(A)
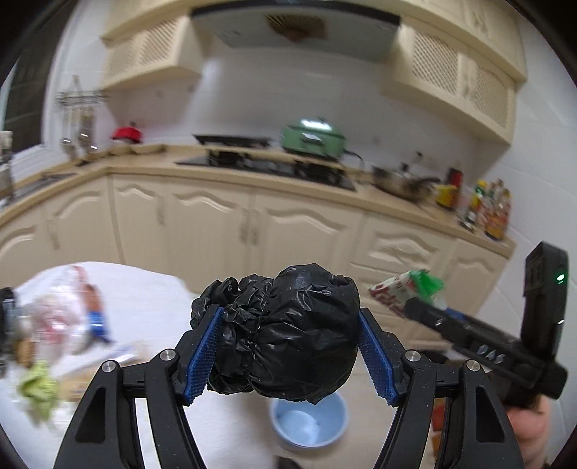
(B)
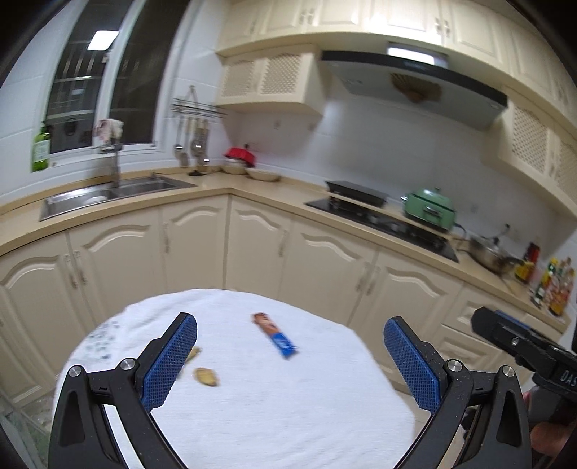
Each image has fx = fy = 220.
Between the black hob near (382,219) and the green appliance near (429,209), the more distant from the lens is the black hob.
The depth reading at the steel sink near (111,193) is 723 millimeters.
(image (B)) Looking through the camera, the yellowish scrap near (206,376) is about 265 millimeters away.
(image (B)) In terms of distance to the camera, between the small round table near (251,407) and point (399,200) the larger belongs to point (399,200).
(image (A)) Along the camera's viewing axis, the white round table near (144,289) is 303 millimeters out.
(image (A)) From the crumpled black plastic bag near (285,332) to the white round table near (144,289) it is 304 millimeters.
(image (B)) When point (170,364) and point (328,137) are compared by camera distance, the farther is point (328,137).
